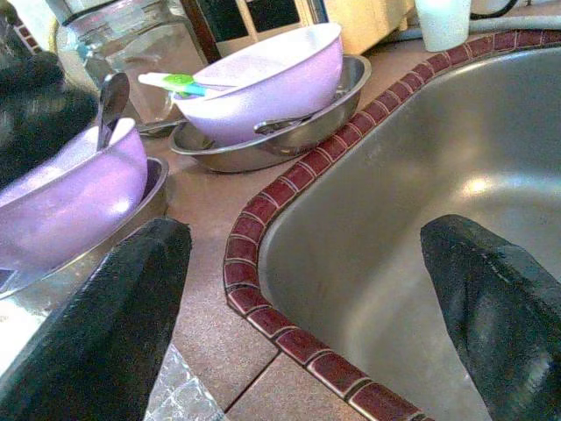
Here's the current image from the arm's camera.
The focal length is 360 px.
pixel [340, 229] depth beyond the spoon @ [110, 96]:
6.8 cm
farther target (pixel [456, 106], pixel [100, 253]):
pixel [456, 106]
pixel [320, 53] vs pixel [161, 33] closest:
pixel [320, 53]
pixel [110, 299] range from camera:
6.2 cm
depth reading for pixel [184, 263]:
9.3 cm
